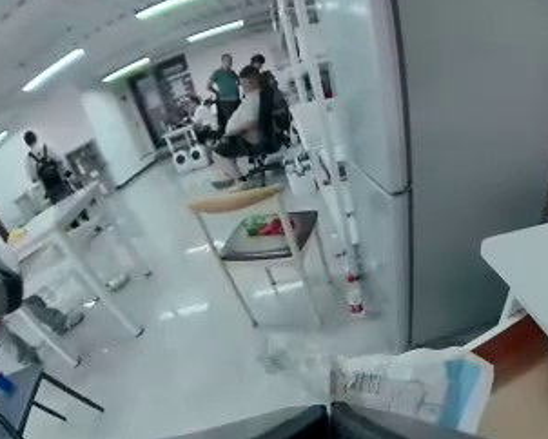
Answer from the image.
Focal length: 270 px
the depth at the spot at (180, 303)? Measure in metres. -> Approximately 1.817 metres
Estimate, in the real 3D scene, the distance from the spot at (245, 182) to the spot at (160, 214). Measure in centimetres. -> Approximately 121.3 centimetres
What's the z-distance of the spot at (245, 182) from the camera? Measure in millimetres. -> Approximately 3571 millimetres
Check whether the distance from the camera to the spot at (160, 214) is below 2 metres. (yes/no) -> No
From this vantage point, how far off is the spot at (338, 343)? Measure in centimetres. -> Approximately 114.2 centimetres
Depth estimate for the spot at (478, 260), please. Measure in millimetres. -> Approximately 768 millimetres
